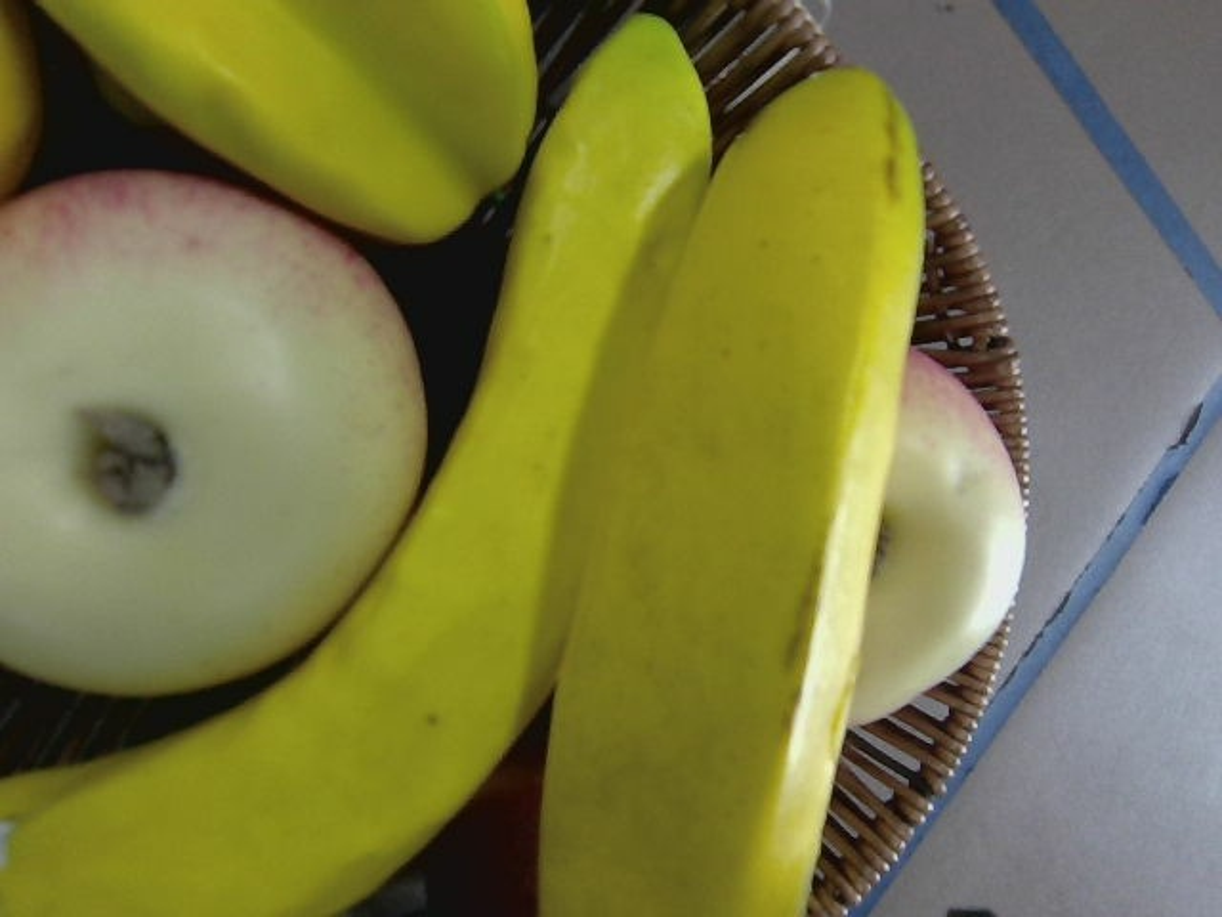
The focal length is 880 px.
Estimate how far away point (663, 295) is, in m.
0.144
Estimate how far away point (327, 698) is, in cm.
12.8
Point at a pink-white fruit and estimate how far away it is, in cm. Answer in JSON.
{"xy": [214, 400], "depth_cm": 11.6}
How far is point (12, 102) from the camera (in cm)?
11.8
